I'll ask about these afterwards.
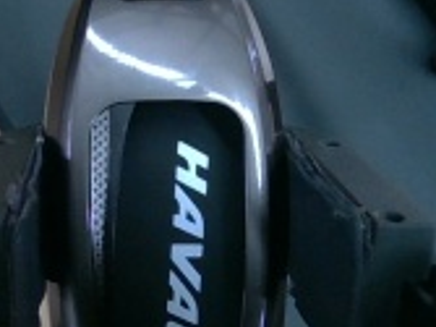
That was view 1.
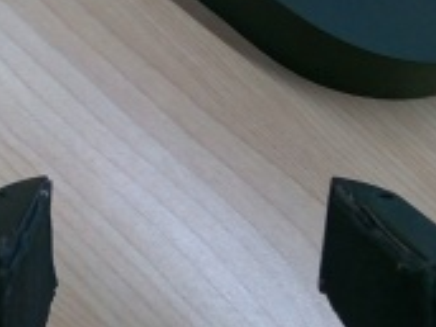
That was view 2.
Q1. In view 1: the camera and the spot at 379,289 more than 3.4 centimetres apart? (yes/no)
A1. yes

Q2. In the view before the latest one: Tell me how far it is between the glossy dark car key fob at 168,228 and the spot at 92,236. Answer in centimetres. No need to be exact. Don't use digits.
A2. one centimetre

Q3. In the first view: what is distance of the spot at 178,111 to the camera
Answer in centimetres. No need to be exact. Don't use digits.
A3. eight centimetres

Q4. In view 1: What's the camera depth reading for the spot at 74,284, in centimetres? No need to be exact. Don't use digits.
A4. eight centimetres

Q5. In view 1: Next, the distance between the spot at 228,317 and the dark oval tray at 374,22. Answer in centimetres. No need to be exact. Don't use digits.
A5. sixteen centimetres

